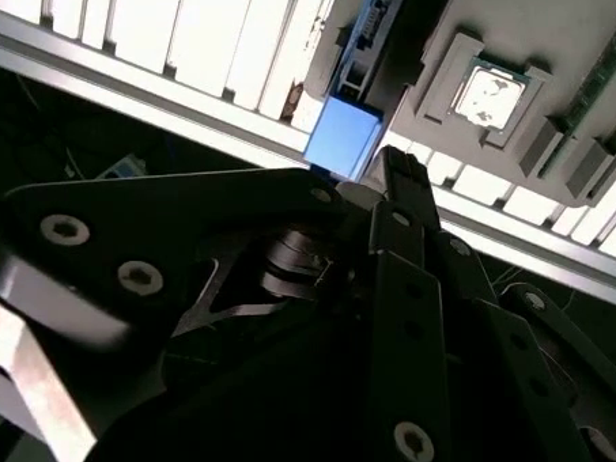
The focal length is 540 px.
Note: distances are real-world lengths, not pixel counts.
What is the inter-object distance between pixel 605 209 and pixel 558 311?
0.288 meters

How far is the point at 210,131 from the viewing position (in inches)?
14.42

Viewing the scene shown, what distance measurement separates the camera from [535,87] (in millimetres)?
307

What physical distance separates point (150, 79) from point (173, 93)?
1.6 centimetres

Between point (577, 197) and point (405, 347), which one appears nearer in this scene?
point (405, 347)

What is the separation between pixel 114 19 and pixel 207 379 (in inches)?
12.59

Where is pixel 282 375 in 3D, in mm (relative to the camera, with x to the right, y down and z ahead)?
(-4, 21, 79)

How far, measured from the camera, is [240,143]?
36.9cm

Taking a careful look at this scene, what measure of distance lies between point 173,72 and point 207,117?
3.5 centimetres

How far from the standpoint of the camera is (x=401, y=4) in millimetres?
166

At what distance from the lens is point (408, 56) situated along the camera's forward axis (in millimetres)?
174

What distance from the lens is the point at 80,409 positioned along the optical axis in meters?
0.072

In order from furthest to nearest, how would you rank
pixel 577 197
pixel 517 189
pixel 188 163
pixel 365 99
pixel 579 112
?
pixel 188 163, pixel 517 189, pixel 577 197, pixel 579 112, pixel 365 99

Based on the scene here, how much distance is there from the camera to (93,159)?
52.54 inches

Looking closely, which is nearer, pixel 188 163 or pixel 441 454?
pixel 441 454

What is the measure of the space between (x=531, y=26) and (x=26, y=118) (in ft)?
4.204

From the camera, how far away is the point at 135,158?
1318 mm

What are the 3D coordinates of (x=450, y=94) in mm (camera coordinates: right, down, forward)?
(86, -82, 315)

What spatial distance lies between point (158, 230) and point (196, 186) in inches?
0.67

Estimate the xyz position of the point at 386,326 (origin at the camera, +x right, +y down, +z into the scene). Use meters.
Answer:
(0.012, 0.015, 0.084)

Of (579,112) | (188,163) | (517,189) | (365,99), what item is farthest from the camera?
(188,163)

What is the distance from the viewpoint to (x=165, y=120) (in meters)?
0.366

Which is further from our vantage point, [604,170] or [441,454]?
[604,170]
